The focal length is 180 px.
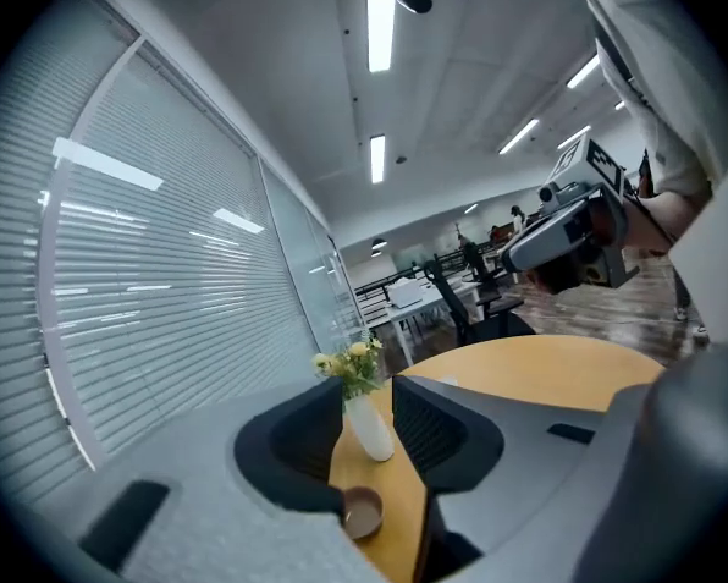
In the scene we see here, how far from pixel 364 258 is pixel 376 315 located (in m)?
1.721

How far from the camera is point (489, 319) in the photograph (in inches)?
57.10

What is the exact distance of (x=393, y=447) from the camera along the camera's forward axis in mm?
402

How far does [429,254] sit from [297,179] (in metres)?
4.094

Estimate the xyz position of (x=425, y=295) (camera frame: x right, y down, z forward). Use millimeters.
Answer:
(755, 46, 2191)

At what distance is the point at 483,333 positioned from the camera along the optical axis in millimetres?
1310

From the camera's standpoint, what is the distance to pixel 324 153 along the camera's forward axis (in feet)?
8.793

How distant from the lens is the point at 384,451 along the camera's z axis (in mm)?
367

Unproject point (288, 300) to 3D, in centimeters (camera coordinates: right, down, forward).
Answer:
(-43.1, 5.0, 101.4)

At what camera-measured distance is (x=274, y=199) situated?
1244 mm

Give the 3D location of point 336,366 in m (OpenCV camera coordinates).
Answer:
(-0.060, 0.163, 0.385)

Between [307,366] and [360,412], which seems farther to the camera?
[307,366]

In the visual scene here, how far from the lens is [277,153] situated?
1.661 metres

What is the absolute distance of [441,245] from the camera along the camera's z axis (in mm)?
5124

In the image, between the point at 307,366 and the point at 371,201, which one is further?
the point at 371,201

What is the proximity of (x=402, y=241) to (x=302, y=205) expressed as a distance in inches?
142.87

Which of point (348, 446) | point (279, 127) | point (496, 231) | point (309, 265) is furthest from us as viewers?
point (496, 231)

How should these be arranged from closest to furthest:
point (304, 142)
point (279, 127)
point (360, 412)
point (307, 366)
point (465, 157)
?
point (360, 412) < point (307, 366) < point (279, 127) < point (304, 142) < point (465, 157)

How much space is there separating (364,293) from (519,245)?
4659 millimetres

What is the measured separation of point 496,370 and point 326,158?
3679 millimetres

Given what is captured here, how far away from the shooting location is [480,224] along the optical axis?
4815 millimetres

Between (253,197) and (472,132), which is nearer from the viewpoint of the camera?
(253,197)

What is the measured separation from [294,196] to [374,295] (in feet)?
10.819
